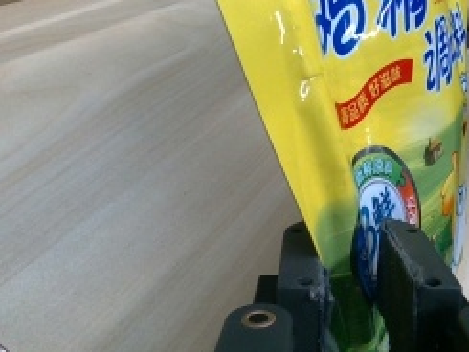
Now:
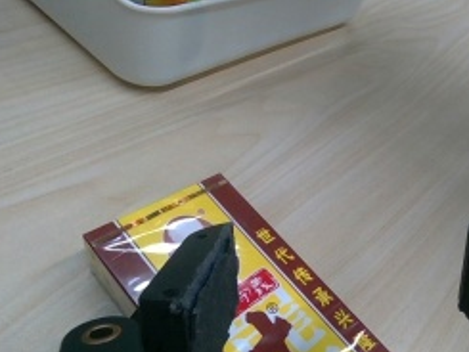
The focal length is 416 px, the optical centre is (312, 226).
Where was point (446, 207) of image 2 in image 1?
[284, 211]
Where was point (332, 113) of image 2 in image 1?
[122, 92]
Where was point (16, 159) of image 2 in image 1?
out of view
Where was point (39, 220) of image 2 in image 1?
out of view
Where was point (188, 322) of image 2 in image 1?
on the gripper
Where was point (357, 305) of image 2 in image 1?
out of view
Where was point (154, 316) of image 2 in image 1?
on the gripper
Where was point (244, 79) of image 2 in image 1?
out of view
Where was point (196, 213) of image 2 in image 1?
out of view
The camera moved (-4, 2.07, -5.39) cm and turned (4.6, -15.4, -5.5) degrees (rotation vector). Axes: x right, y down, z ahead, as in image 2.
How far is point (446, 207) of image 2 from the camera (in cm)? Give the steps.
Match in image 1: (284, 211)
Lens distortion: small
Without the rotation = (284, 211) rotated by (-4.6, 15.4, 5.5) degrees = (397, 247)
Parallax in x = 397 - 446 = -49 px
Pixels from centre = 397 - 312 = 85 px
Depth = (focal length × move right - pixels from centre × move ahead) / parallax = (416 × (-4) - 85 × (-5.39)) / (-49) = (-1664 - (-458.15)) / (-49) = -1205.85 / (-49) = 24.6 cm
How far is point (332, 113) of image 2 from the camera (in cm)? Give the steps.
Match in image 1: (122, 92)
Lens distortion: small
Without the rotation = (122, 92) rotated by (-4.6, 15.4, 5.5) degrees = (258, 126)
Parallax in x = 258 - 332 = -74 px
Pixels from centre = 258 - 312 = -54 px
Depth = (focal length × move right - pixels from centre × move ahead) / parallax = (416 × (-4) - (-54) × (-5.39)) / (-74) = (-1664 - 291.06) / (-74) = -1955.06 / (-74) = 26.4 cm
